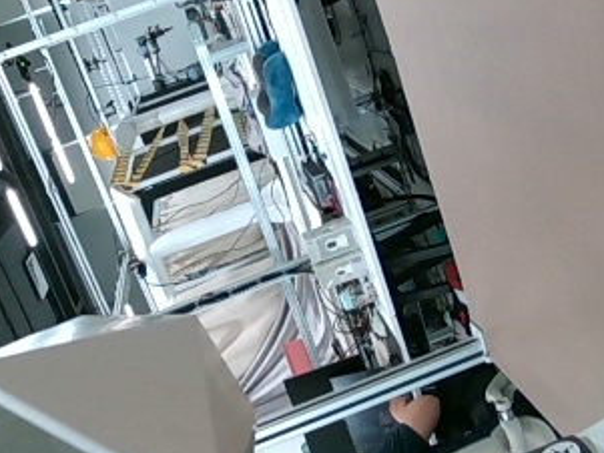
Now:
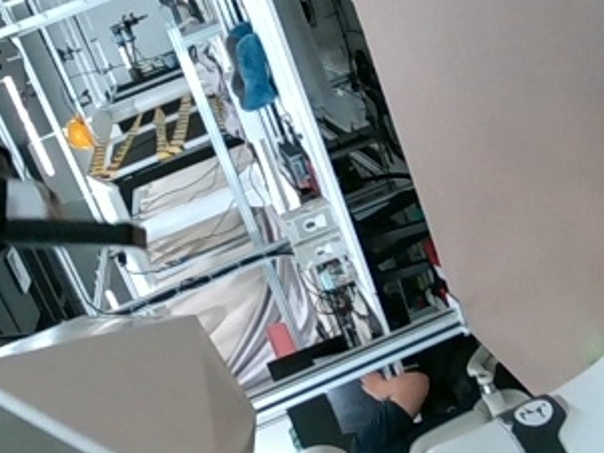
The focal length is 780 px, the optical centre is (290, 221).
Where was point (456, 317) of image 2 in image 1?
[479, 347]
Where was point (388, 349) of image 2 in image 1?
[408, 377]
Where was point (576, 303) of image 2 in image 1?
out of view
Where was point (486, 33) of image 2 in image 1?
[523, 74]
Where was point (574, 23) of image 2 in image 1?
out of view
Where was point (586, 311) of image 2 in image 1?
out of view
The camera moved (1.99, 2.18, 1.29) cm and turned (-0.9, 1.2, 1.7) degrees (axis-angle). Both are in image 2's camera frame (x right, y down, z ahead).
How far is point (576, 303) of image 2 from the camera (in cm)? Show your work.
Same point in image 1: out of view, so can't triangulate
Depth by eye ~ 89.5 cm
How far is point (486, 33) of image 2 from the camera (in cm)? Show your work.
Same point in image 1: (523, 74)
Lens distortion: small
Corrected for the turn = (523, 74) rotated by (0.9, -1.2, -1.7) degrees = (501, 56)
Shift in y = 56 - 33 = 23 px
Pixels from centre = 56 - 221 = -165 px
Depth = (focal length * move down - pixels from centre * move ahead) / shift = (780 * 2.18 - (-165) * 1.29) / 23 = (1700.4 - (-212.85)) / 23 = 1913.25 / 23 = 83.2 cm
